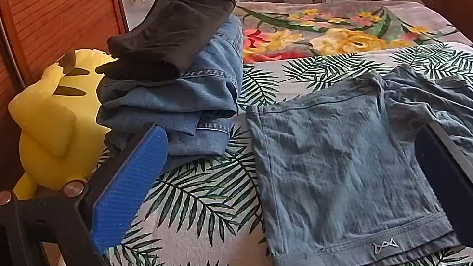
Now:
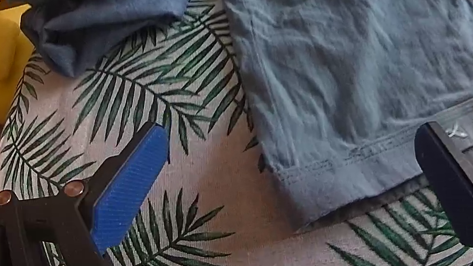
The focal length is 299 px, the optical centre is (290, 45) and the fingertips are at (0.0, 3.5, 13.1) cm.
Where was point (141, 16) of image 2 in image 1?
[197, 153]
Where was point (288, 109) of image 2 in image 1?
[287, 223]
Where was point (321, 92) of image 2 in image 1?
[308, 215]
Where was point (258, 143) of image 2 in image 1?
[266, 240]
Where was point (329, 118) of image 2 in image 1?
[311, 230]
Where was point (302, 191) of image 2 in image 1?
out of view
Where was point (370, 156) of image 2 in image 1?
[330, 253]
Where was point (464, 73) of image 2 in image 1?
[409, 205]
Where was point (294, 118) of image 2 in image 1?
[289, 228]
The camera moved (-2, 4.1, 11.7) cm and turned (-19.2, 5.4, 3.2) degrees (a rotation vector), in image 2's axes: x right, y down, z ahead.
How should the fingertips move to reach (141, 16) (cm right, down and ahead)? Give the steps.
Same point in image 1: (197, 153)
Lens distortion: too large to triangulate
Estimated depth ≈ 19.7 cm
Right of the camera ≈ -10.7 cm
Down from the camera ≈ -2.1 cm
From the fingertips = (right, down, depth) − fingertips = (-10.7, -2.1, 19.7) − (0.0, 3.5, 13.1) = (-10.7, -5.6, 6.6) cm
If I closed now, would that point be between the fingertips? no
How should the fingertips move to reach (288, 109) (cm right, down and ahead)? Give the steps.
Same point in image 1: (287, 223)
Lens distortion: noticeable, but triangulation still works here
With the camera's turn undone = (287, 223) rotated by (19.2, -5.4, -3.2) degrees = (267, 107)
Shift in x = 267 − 288 = -21 px
Pixels from centre = 267 − 290 = -23 px
Depth = (focal length × move right − pixels from centre × move ahead) ÷ shift = (299 × (-2) − (-23) × 11.7) ÷ (-21) = (-598 − (-269.1)) ÷ (-21) = -328.9 ÷ (-21) = 15.7 cm
Right of the camera = (x − centre x) × depth ÷ focal length = (288 − 290) × 15.7 ÷ 299 = -0.1 cm
Down from the camera = (y − centre y) × depth ÷ focal length = (109 − 45) × 15.7 ÷ 299 = 3.4 cm
From the fingertips = (right, down, depth) − fingertips = (-0.1, 3.4, 15.7) − (0.0, 3.5, 13.1) = (-0.1, -0.1, 2.6) cm
If I closed now, would that point be between the fingertips? no
